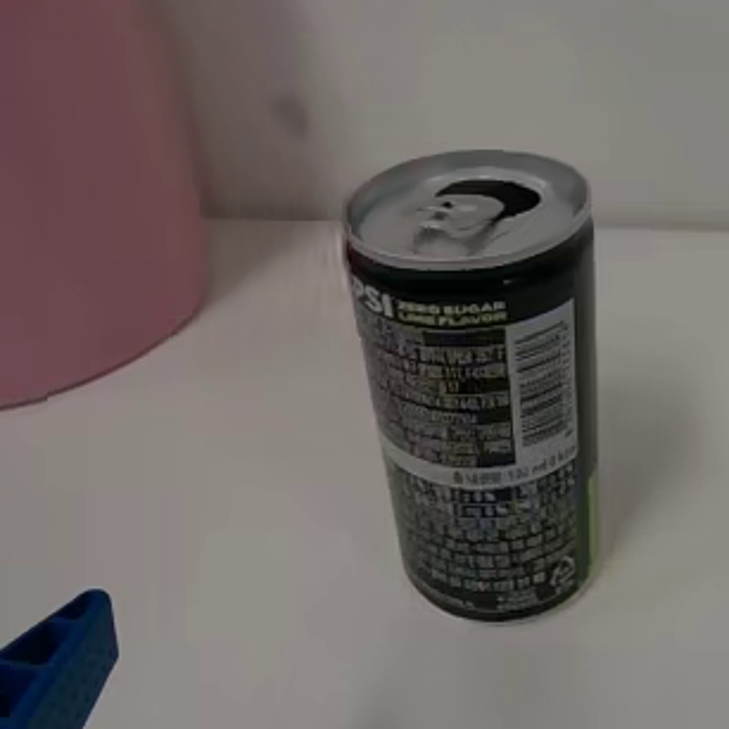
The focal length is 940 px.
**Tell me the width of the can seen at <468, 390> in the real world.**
around 5 cm

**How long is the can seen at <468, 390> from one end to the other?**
around 11 cm

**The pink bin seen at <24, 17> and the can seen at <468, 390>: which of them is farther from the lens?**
the pink bin

